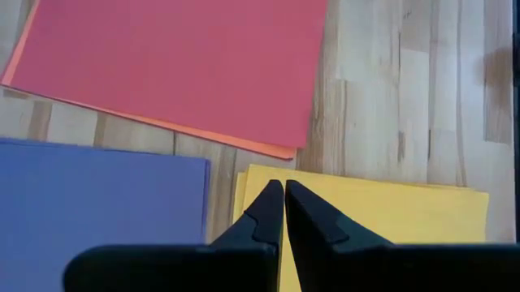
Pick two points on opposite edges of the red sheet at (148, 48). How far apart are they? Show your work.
Actual size ≈ 31.3 cm
Edges: (30, 31), (314, 74)
Size in the image = sqrt((314 - 30)^2 + (74 - 31)^2) = 287 px
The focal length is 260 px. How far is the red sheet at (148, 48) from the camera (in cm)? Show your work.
Depth = focal length * actual size / size in the image = 260 * 31.3 / 287 = 28.4 cm
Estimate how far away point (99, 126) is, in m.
0.275
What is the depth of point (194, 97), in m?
0.296
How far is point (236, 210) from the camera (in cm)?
29.0
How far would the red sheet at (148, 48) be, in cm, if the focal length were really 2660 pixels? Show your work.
Depth = focal length * actual size / size in the image = 2660 * 31.3 / 287 = 290.1 cm
